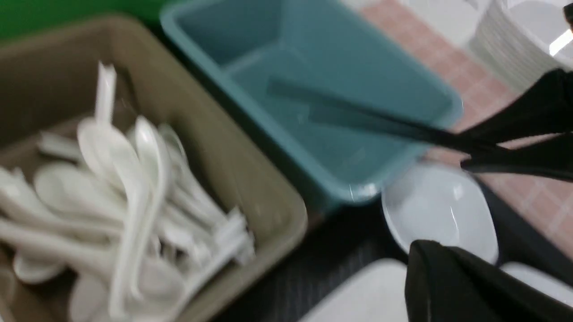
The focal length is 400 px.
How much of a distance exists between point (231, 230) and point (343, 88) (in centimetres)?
29.1

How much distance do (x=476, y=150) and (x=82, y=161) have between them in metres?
0.335

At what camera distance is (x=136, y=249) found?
1.055 ft

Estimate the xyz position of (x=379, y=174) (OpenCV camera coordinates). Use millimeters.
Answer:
(87, 8, 384)

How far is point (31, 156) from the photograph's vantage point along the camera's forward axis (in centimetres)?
41.3

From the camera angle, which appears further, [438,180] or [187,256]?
[438,180]

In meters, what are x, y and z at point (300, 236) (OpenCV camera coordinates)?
(0.010, 0.057, 0.328)

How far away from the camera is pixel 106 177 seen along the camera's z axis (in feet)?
1.136

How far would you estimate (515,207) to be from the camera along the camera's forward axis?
474 millimetres

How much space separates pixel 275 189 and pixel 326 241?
4.23 inches

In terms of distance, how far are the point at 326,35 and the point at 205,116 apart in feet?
0.880

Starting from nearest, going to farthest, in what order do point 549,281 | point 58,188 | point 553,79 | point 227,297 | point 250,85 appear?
point 227,297
point 553,79
point 58,188
point 549,281
point 250,85

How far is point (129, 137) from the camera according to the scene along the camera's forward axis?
1.278 ft

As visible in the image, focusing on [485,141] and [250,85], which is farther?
[250,85]

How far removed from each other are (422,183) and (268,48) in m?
0.295

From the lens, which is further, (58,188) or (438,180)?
(438,180)

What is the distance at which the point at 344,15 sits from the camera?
53.9cm

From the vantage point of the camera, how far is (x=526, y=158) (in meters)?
0.234

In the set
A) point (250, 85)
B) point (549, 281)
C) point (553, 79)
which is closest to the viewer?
point (553, 79)

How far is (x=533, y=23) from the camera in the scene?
0.657m

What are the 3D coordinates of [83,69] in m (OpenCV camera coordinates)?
(-0.211, -0.099, 0.417)

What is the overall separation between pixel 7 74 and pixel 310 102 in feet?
1.114

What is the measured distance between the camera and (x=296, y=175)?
0.408 m
